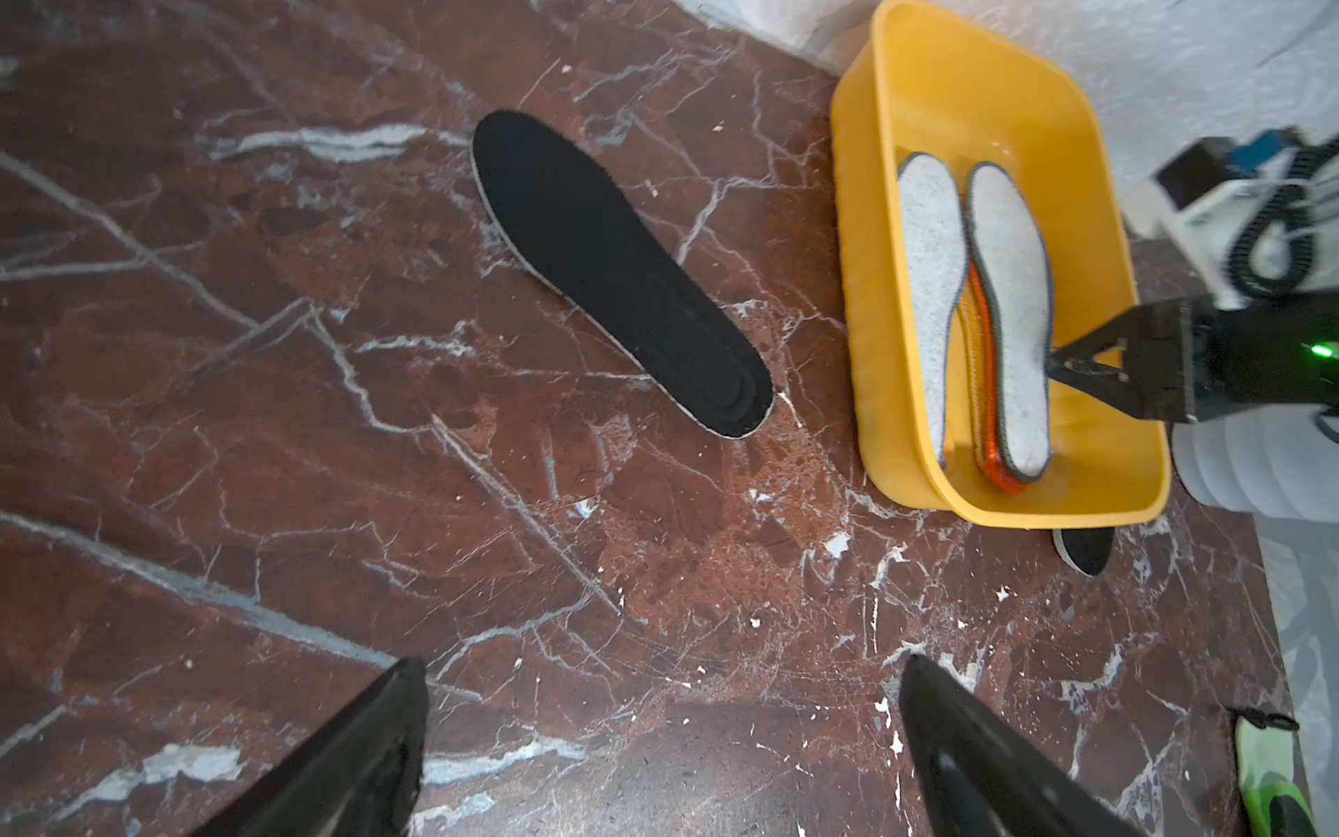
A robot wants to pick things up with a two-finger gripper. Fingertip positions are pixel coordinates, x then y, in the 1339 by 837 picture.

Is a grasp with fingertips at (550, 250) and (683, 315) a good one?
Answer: No

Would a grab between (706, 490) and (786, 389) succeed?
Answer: No

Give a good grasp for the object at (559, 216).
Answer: [[566, 329], [667, 244]]

